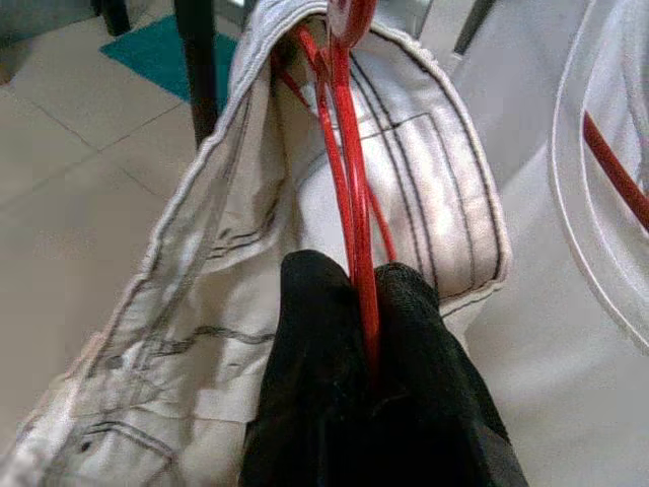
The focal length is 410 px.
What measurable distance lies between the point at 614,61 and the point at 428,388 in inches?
8.23

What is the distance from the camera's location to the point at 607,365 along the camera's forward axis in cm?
20.9

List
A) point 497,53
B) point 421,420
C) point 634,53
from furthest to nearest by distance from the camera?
point 497,53 > point 634,53 > point 421,420

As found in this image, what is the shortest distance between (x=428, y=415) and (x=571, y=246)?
0.198 meters

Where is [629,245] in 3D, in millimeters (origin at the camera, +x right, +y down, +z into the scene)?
(142, 3, 187)

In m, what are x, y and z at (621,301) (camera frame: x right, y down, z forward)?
(0.144, 0.030, 0.194)

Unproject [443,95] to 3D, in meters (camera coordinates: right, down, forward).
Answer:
(0.033, -0.040, 0.112)

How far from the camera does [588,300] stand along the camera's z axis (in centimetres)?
21.3

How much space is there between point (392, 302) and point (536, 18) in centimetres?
24.9

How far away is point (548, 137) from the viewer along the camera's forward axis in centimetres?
23.0

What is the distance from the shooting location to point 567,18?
0.717 feet

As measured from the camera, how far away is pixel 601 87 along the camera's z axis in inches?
7.74

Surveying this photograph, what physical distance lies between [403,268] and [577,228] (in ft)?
0.570

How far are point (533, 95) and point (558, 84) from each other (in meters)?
0.018

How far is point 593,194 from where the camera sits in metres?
0.201

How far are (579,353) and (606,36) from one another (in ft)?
0.541

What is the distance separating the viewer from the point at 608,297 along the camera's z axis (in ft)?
0.654

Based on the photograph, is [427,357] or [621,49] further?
[621,49]

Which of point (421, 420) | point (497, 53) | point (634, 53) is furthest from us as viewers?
point (497, 53)

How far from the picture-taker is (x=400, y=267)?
0.281 ft

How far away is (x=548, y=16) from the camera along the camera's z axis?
0.760 feet

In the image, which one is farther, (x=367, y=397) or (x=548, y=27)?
(x=548, y=27)
